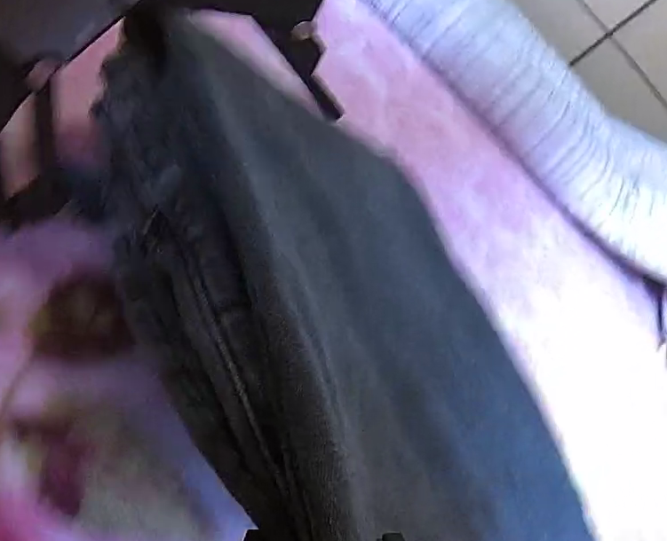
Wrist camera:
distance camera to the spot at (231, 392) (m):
0.13
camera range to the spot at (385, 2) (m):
0.77
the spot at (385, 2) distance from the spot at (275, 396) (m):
0.74
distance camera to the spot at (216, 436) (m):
0.13
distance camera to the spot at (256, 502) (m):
0.12
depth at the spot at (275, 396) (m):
0.13
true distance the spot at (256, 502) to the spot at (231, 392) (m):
0.02
